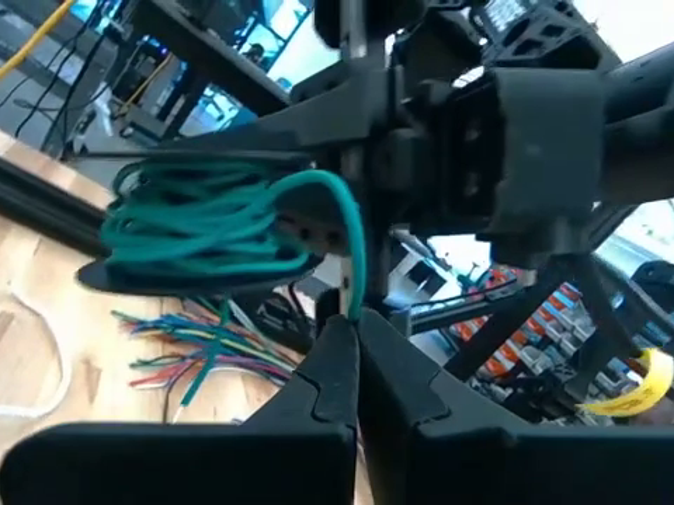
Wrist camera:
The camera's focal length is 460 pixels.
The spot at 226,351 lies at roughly 453 mm from the camera.
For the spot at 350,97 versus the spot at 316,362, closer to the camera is the spot at 316,362.
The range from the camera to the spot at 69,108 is 1720 mm.
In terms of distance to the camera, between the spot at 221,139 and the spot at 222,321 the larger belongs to the spot at 222,321.
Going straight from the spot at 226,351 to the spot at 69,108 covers 1716 mm.
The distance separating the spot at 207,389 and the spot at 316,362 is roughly 356 mm.
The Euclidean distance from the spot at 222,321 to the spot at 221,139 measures 356 mm.
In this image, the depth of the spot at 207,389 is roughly 399 mm.
